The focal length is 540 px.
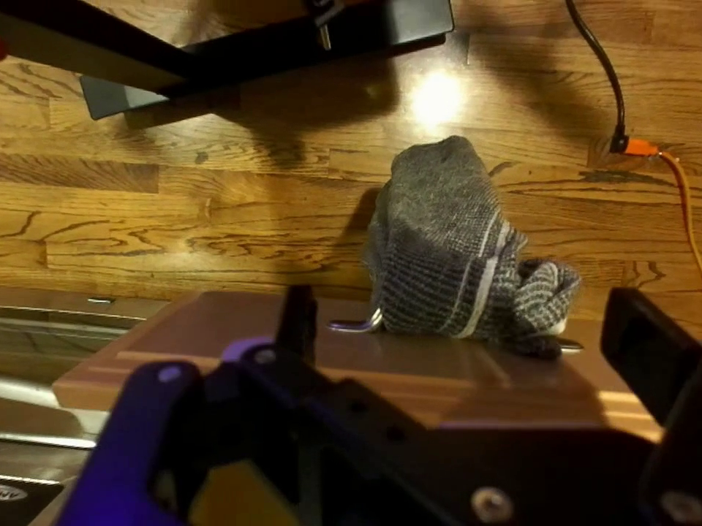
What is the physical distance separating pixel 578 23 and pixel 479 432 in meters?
1.10

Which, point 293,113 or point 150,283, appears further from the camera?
point 150,283

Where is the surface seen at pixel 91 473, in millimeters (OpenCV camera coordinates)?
(-40, 33, 84)

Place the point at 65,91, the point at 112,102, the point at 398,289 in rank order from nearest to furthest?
the point at 398,289
the point at 112,102
the point at 65,91

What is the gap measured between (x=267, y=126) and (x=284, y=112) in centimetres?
4.4

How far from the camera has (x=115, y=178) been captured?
1.10m

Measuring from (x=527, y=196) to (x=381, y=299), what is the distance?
88.1 centimetres

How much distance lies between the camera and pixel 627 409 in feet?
0.70

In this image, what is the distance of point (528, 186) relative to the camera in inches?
41.75

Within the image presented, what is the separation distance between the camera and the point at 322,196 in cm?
108.5

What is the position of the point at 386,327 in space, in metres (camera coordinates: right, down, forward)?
(0.018, 0.033, 0.271)

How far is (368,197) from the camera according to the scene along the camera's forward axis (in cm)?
108.2

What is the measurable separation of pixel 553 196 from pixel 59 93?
1.00 m

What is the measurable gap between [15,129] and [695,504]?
1.29m

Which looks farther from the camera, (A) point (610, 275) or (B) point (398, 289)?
(A) point (610, 275)

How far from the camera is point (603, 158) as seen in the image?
1.04 meters

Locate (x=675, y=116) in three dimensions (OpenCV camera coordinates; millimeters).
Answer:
(625, -283, 1025)

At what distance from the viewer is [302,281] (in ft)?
3.66

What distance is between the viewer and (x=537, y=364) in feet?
0.80

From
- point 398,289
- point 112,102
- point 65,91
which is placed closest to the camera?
point 398,289

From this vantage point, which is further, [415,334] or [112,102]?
[112,102]

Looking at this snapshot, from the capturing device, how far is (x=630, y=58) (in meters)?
1.01

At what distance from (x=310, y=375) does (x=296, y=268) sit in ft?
3.31
